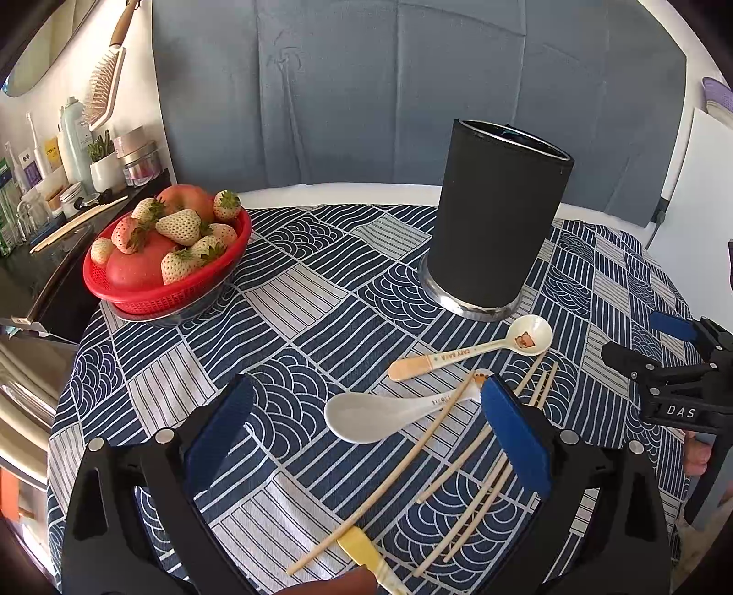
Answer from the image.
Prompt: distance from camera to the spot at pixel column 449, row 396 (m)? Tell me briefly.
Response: It's 0.195 m away.

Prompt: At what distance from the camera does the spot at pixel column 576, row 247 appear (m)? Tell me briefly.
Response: The depth is 0.364 m.

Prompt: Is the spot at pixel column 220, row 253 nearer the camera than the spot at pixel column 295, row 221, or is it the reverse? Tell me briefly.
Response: The closer one is the spot at pixel column 220, row 253.

